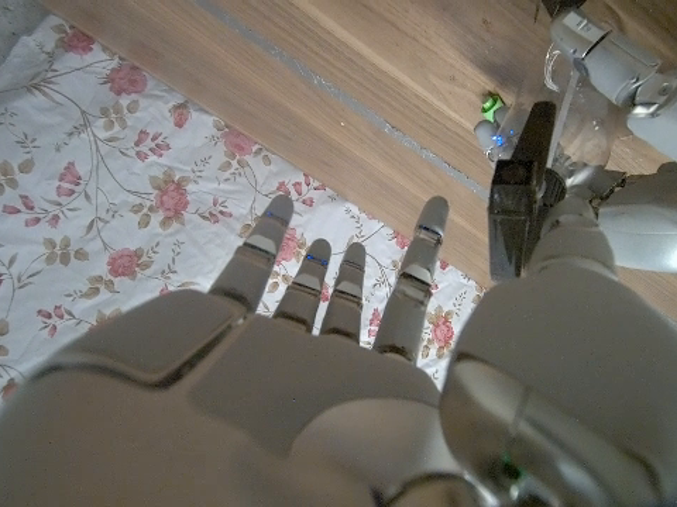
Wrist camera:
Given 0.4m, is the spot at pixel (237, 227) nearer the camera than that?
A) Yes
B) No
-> B
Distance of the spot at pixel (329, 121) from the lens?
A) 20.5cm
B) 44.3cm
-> B
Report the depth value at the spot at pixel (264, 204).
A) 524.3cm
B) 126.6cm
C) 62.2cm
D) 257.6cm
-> C
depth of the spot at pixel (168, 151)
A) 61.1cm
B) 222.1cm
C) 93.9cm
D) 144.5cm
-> A
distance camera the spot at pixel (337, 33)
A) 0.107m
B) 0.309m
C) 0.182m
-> B
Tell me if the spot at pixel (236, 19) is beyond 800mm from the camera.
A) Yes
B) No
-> B
